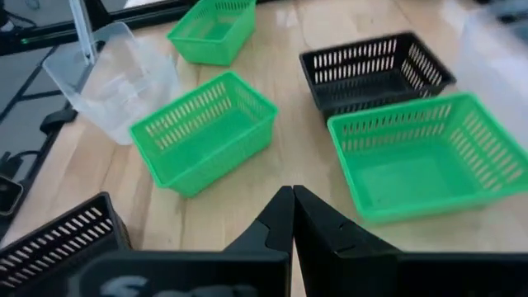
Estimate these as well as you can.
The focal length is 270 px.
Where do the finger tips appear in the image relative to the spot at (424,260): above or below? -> above
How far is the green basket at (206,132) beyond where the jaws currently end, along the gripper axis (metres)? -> 0.260
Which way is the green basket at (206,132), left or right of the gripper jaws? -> left
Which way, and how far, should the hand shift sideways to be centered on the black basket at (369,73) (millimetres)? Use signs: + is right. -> 138
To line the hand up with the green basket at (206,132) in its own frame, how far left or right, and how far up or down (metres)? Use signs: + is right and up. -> [-0.093, -0.052]
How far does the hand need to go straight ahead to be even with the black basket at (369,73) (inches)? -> 11.9
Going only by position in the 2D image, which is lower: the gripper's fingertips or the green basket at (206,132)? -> the gripper's fingertips
